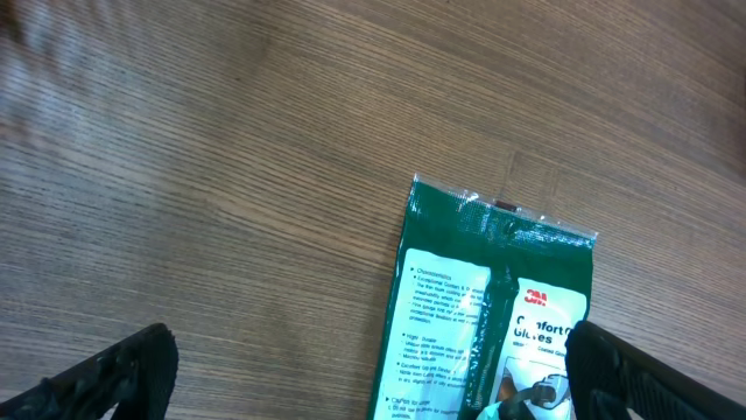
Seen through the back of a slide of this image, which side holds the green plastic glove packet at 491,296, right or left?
left
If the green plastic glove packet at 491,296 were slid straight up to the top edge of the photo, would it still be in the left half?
no
